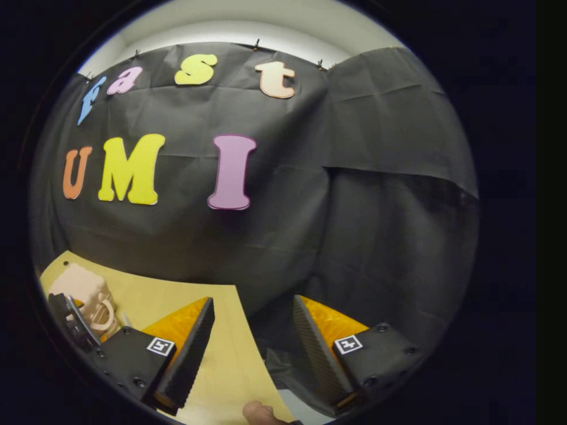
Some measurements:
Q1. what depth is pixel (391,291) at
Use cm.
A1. 58.8 centimetres

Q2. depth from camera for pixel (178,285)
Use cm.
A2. 67.6 centimetres

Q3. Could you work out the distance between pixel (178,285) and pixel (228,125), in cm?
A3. 78.6 centimetres

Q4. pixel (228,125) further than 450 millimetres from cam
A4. Yes

